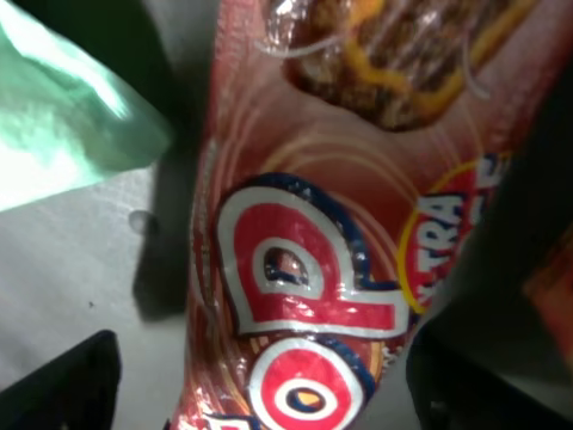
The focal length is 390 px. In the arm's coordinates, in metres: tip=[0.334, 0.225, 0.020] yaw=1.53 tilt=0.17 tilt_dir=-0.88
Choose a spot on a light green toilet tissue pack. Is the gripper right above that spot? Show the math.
Light green toilet tissue pack: pixel (14, 123)
Spot straight below the gripper: (258, 352)
Gap right in the picture ≈ -0.036 m
Gap up in the picture ≈ 0.061 m
Picture right, in the arm's axes = (cos(yaw), sin(yaw)) = (cos(1.53), sin(1.53)) = (0.041, 0.999)
Picture up, in the arm's axes = (-sin(yaw), cos(yaw)) = (-0.999, 0.041)
Move = gap right × picture right + gap up × picture up = -0.036 × (0.041, 0.999) + 0.061 × (-0.999, 0.041) = (-0.062, -0.033) m
New position = tip + move = (0.334, 0.225) + (-0.062, -0.033) = (0.272, 0.192) m
Length of the move = √((-0.062)² + (-0.033)²) = 0.070 m
Lined up (within 0.02 m)? 0.070 ≥ 0.02, so no
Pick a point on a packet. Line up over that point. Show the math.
Packet: pixel (377, 93)
Spot straight below the gripper: (258, 352)
Gap right in the picture ≈ 0.016 m
Gap up in the picture ≈ 0.067 m
Picture right, in the arm's axes = (cos(yaw), sin(yaw)) = (cos(1.53), sin(1.53)) = (0.041, 0.999)
Picture up, in the arm's axes = (-sin(yaw), cos(yaw)) = (-0.999, 0.041)
Move = gap right × picture right + gap up × picture up = 0.016 × (0.041, 0.999) + 0.067 × (-0.999, 0.041) = (-0.066, 0.019) m
New position = tip + move = (0.334, 0.225) + (-0.066, 0.019) = (0.268, 0.244) m
Length of the move = √((-0.066)² + 0.019²) = 0.069 m
Lined up already (within 0.02 m)? 0.069 ≥ 0.02, so no
